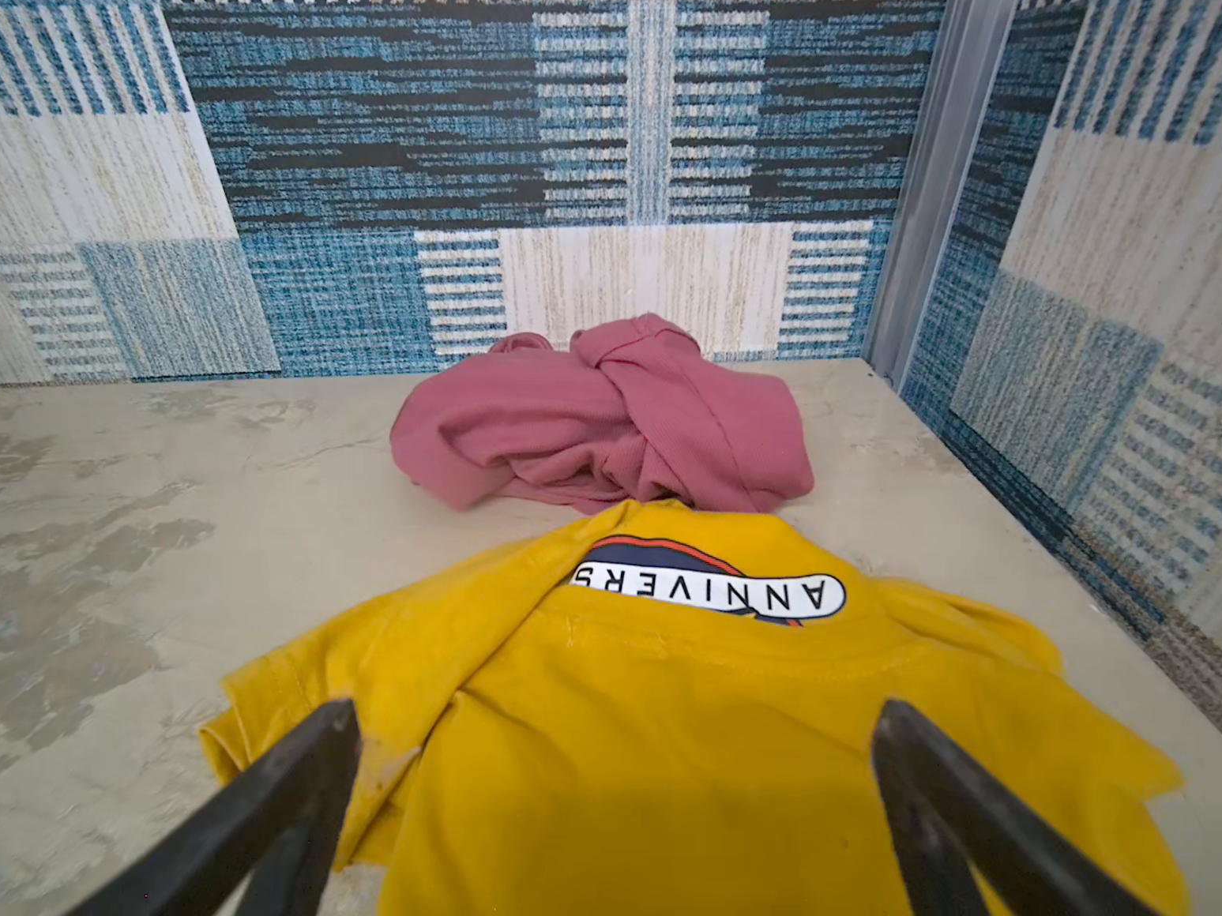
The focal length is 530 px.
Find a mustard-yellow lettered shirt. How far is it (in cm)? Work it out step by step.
Pixel: (686, 707)
Edge pixels: (228, 708), (1096, 708)
Apparent size = 1096 − 228 = 868 px
True size ≈ 28.7 cm
Depth = focal length × true size / apparent size = 530 × 28.7 / 868 = 17.5 cm
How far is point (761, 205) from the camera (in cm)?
45.4
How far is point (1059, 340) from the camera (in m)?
0.344
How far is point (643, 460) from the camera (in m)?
0.269
